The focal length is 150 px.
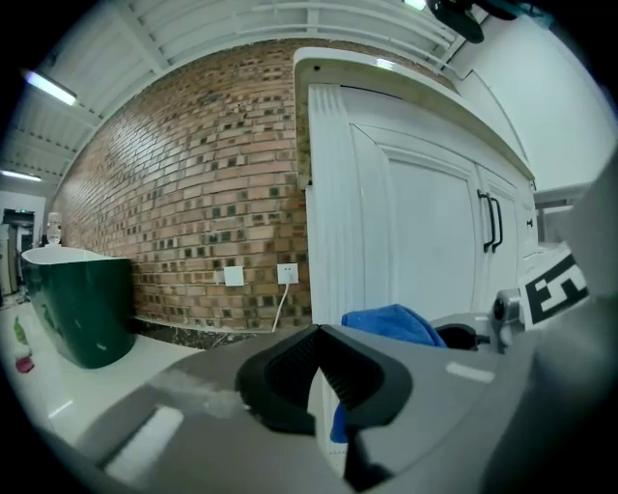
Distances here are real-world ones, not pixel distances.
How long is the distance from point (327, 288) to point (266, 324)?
58.8 centimetres

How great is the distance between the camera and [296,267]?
24.26 inches

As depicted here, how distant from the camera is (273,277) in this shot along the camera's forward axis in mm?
609

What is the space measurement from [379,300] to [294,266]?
480 mm

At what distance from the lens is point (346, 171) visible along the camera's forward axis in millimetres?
157

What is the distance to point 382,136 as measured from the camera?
0.526 ft

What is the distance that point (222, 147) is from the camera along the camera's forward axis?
1.899ft

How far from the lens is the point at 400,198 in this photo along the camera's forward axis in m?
0.17

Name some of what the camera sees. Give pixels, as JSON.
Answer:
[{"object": "cloth", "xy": [387, 324]}, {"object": "cable", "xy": [280, 307]}, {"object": "dark green tub", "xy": [77, 304]}]

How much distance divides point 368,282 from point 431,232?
4.87 inches

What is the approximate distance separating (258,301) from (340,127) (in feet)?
2.15

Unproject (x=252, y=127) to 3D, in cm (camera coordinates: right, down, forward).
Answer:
(-31.8, -63.8, 58.6)

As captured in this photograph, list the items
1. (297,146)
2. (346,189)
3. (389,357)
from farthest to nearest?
(297,146), (346,189), (389,357)

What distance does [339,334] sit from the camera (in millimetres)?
90

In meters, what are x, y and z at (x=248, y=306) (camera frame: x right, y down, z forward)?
(-0.295, 0.250, 0.601)

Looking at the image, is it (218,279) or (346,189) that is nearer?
(346,189)

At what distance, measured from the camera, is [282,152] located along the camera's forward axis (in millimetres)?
601
